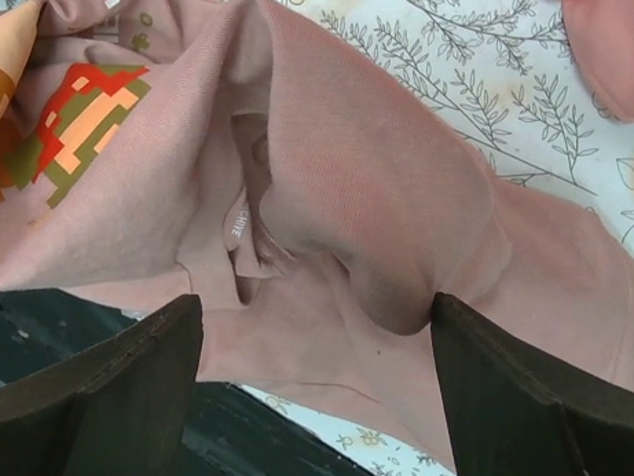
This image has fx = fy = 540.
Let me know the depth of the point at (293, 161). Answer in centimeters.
13.4 cm
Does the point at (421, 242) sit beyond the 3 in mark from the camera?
yep
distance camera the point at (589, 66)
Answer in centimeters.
22.0 cm
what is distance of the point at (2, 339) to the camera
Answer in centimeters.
40.3 cm
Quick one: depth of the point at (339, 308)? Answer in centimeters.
25.3 cm
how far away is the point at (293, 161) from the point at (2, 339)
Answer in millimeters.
367 mm
